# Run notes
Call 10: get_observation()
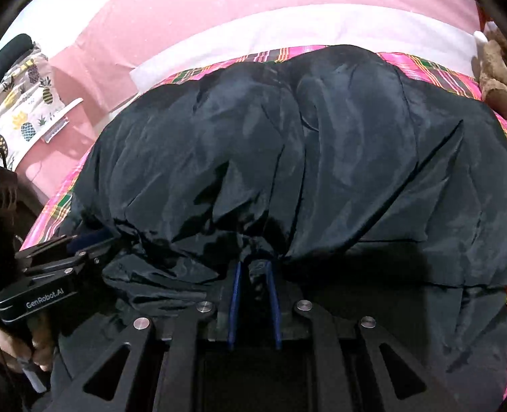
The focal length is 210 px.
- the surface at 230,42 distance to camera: 54.4 cm.
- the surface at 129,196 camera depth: 14.1 cm.
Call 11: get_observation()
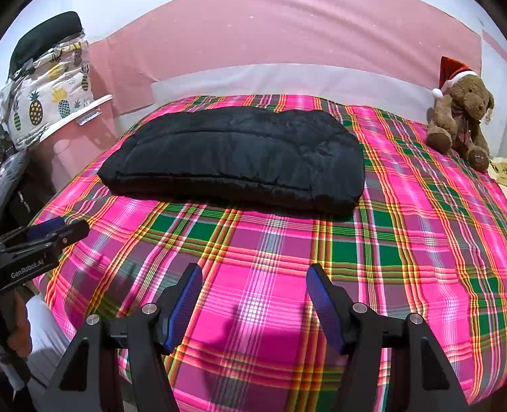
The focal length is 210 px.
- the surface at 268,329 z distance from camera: 18.6 cm.
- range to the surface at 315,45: 62.6 cm.
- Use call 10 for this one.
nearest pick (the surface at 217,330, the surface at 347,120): The surface at 217,330.
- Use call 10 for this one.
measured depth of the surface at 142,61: 64.9 cm.
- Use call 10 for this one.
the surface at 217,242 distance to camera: 12.5 cm.
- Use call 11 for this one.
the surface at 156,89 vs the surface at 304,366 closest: The surface at 304,366.
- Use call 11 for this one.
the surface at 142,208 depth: 34.4 cm.
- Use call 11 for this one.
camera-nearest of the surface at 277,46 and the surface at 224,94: The surface at 277,46.
